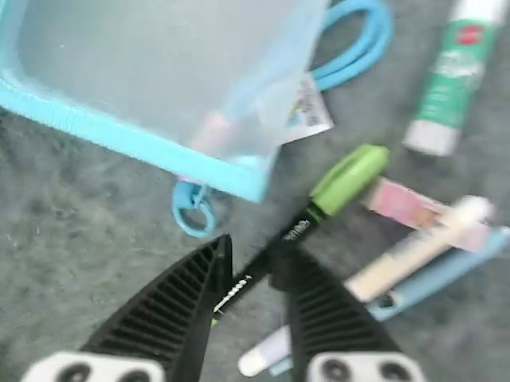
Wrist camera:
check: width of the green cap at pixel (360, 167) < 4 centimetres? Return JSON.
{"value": true}
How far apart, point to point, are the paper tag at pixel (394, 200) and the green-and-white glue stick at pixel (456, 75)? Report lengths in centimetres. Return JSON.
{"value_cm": 6.2}
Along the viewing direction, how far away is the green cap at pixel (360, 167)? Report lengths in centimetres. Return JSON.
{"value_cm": 17.0}
